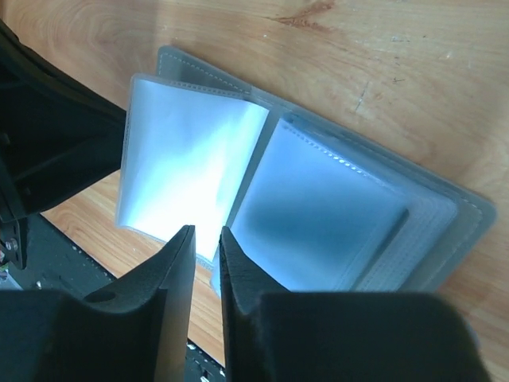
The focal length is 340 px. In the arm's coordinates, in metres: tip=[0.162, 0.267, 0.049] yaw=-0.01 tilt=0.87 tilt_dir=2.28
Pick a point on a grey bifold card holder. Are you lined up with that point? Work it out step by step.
Grey bifold card holder: at (347, 220)
Spot straight below the gripper: (233, 221)
Error right in the image ≈ 0.053 m
Error up in the image ≈ 0.012 m
Image right, in the arm's axes = (cos(yaw), sin(yaw)) = (cos(-0.01), sin(-0.01)) = (1.000, -0.010)
Image up, in the arm's axes = (-sin(yaw), cos(yaw)) = (0.010, 1.000)
Move = error right × image right + error up × image up = 0.053 × (1.000, -0.010) + 0.012 × (0.010, 1.000) = (0.053, 0.011) m
New position = tip + move = (0.162, 0.267) + (0.053, 0.011) = (0.215, 0.278) m
Distance to move = √(0.053² + 0.011²) = 0.054 m
Lined up (within 0.02 m)? 0.054 ≥ 0.02, so no
